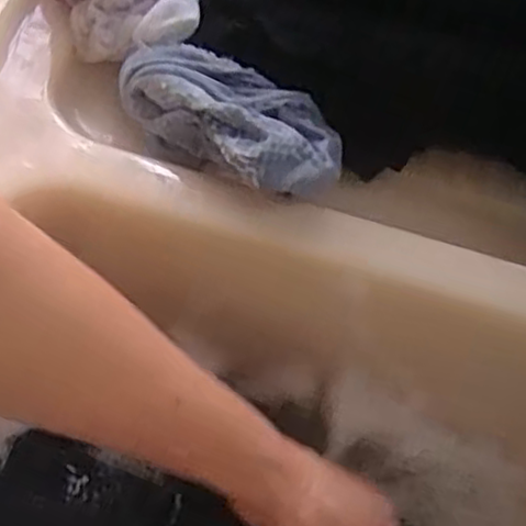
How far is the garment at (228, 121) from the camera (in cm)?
40.2
